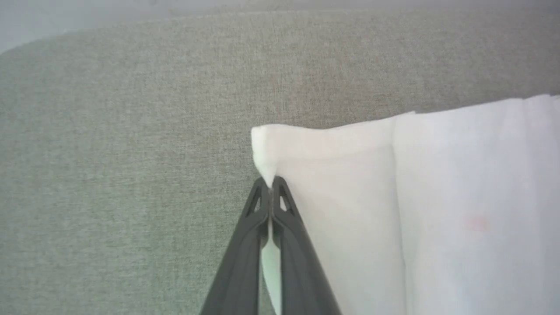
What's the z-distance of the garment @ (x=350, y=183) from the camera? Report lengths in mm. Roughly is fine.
It's about 127 millimetres away.
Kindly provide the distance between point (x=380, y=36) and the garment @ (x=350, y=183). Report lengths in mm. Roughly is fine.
About 123 millimetres apart.
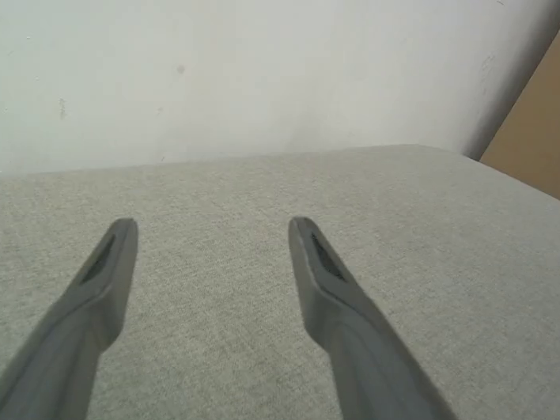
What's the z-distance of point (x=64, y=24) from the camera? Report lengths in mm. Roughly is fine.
It's about 309 millimetres away.
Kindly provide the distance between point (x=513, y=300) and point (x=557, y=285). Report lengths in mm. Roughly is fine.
About 52 millimetres apart.
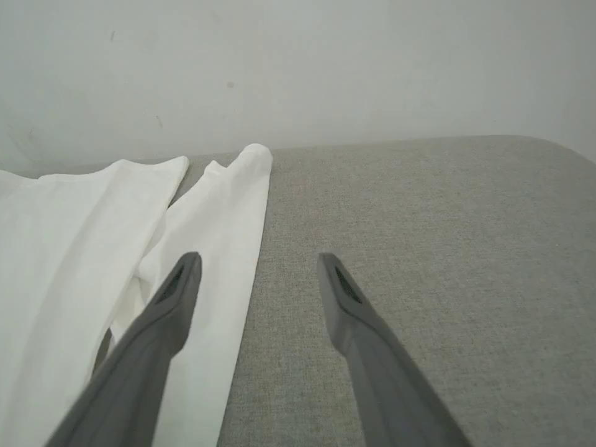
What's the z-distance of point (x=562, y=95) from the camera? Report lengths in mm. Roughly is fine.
It's about 527 millimetres away.
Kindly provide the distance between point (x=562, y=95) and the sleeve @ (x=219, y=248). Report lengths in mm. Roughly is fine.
About 615 millimetres apart.
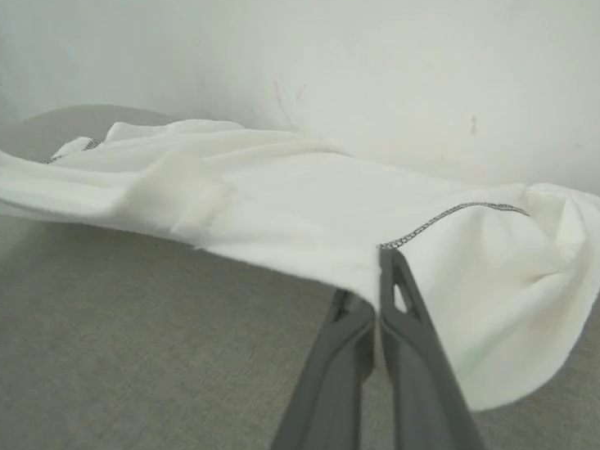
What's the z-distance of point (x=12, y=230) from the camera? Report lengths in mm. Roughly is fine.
It's about 339 millimetres away.
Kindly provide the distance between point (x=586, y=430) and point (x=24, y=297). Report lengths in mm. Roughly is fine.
About 317 millimetres apart.
